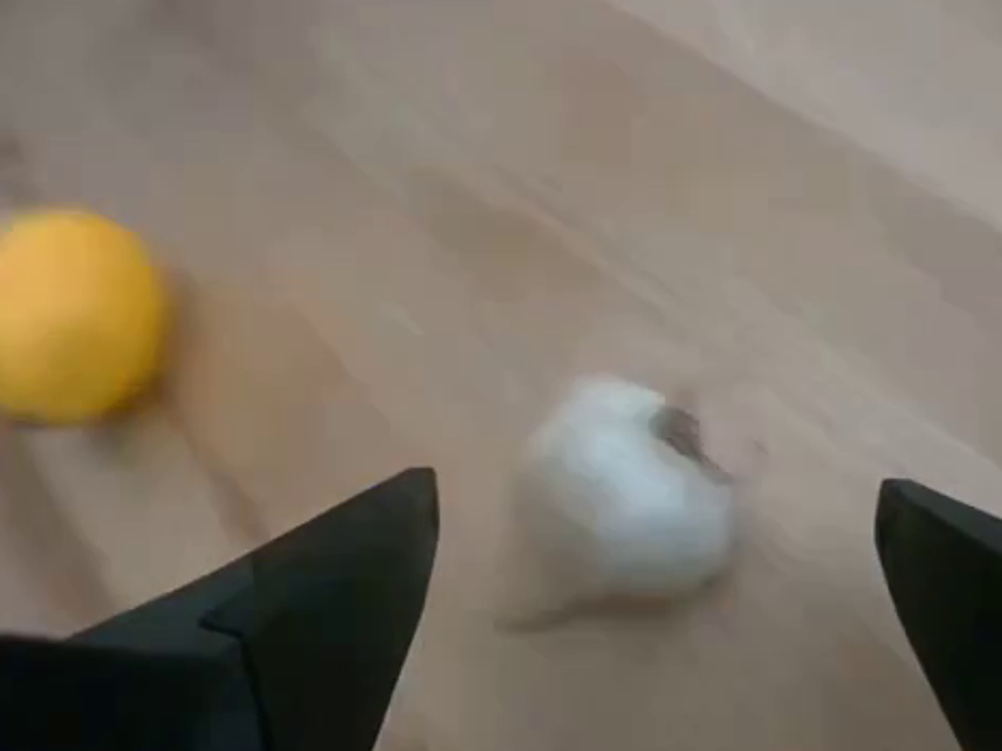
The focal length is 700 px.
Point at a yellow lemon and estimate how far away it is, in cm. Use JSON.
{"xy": [52, 314], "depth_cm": 18.9}
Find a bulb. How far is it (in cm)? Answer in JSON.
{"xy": [623, 509], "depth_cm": 13.9}
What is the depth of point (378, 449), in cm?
19.4
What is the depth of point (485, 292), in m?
0.20
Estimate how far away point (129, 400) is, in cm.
22.5
